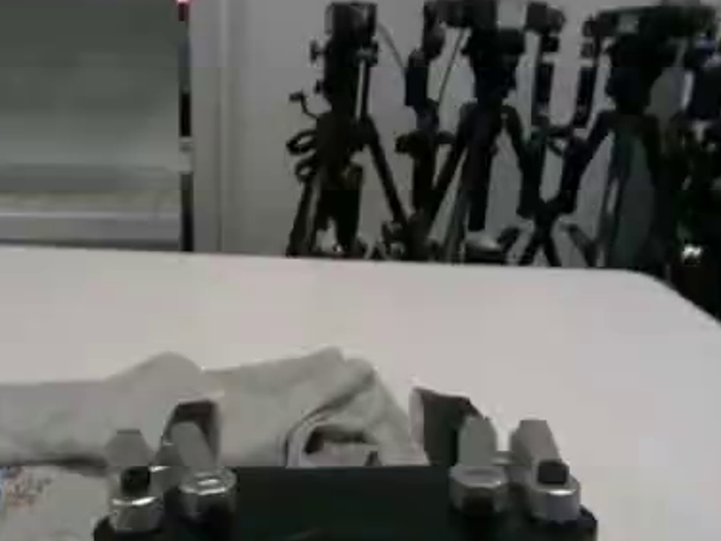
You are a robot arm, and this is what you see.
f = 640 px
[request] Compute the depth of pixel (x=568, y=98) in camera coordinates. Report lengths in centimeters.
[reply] 152.7 centimeters
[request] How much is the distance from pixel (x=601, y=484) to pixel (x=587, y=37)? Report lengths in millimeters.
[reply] 1198 millimeters
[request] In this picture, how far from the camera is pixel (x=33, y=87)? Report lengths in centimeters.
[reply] 123.7 centimeters
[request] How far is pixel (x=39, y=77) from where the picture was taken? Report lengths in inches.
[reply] 48.6 inches
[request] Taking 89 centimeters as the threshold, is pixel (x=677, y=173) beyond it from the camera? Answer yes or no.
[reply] Yes
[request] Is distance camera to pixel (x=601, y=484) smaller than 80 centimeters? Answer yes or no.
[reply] Yes
